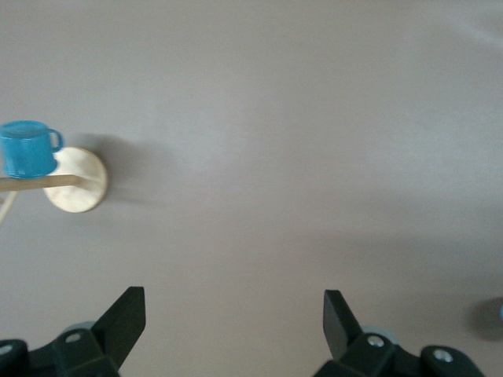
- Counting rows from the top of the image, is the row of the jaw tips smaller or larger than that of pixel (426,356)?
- Smaller.
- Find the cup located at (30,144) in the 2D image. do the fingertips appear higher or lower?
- Lower.
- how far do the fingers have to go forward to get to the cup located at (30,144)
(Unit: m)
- 0.294 m.
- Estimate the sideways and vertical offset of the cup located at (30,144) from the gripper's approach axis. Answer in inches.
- Left 12.7 in, up 4.2 in.
